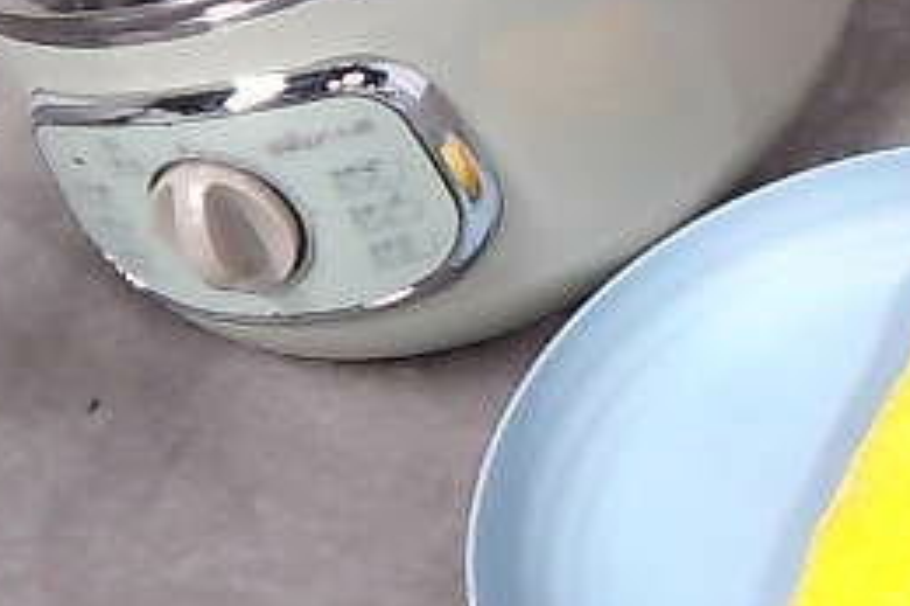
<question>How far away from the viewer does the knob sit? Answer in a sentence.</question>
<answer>The camera's distance to the knob comes out to 38.3 cm.</answer>
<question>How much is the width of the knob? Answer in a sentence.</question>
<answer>A grasp on the knob requires a jaw opening of about 3.9 cm.</answer>
